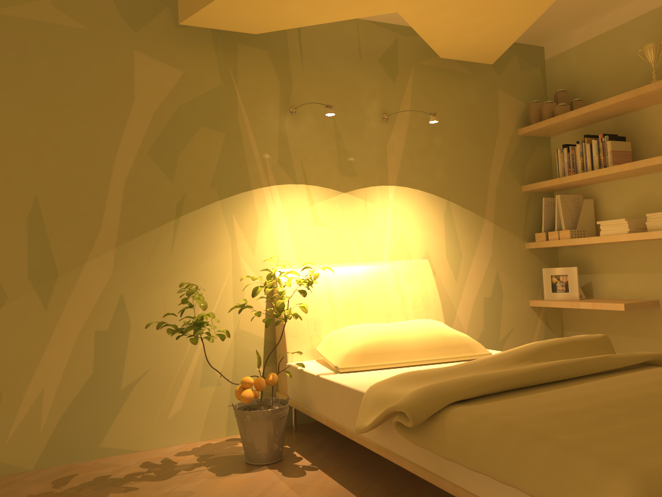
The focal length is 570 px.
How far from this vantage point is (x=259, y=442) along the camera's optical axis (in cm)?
256

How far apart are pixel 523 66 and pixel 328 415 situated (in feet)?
9.58

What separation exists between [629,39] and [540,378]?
263cm

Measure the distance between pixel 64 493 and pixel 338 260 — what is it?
180cm

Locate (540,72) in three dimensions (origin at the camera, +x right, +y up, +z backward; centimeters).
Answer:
(152, 128, -415)

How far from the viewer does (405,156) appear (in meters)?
3.63

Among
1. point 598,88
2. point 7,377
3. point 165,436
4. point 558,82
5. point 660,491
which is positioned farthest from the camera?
point 558,82

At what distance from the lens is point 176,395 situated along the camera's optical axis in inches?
117

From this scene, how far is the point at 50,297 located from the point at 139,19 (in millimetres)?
1496

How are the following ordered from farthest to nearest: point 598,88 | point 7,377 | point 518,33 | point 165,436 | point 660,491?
1. point 598,88
2. point 518,33
3. point 165,436
4. point 7,377
5. point 660,491

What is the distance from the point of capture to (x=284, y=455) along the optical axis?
8.84ft

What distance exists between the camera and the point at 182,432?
9.75ft

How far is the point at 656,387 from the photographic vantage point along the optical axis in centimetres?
186

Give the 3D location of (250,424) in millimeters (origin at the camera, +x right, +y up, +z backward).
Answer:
(-359, -783, -2556)

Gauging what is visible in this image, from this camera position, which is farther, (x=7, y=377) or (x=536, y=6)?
(x=536, y=6)

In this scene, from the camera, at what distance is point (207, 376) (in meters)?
3.04

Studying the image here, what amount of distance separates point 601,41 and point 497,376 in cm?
285

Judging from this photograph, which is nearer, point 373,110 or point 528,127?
point 373,110

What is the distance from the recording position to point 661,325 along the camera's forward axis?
11.2 feet

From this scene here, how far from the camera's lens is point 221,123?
3.15 metres

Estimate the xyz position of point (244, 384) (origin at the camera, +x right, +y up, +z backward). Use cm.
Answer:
(-39, -61, -258)

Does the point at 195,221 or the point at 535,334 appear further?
the point at 535,334

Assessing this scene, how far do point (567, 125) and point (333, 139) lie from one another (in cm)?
162
